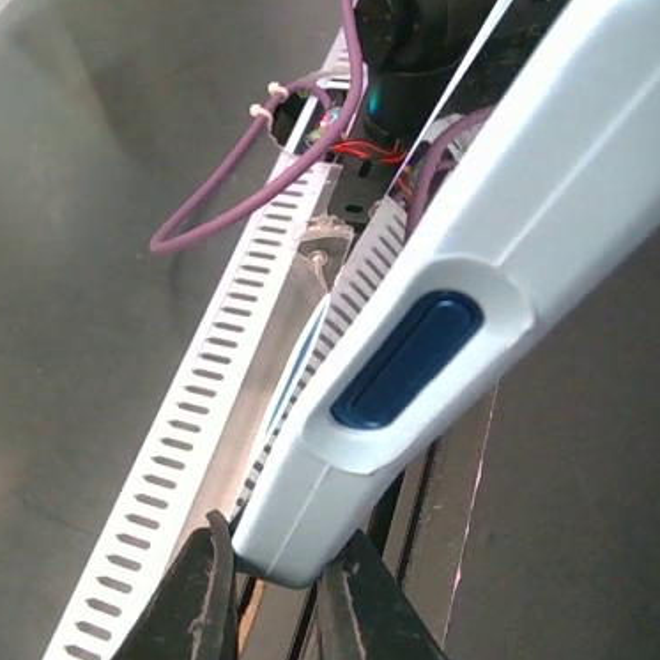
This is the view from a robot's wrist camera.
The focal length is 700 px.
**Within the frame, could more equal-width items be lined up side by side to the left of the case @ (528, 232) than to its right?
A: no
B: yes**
B

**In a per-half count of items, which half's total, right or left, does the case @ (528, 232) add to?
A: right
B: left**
A

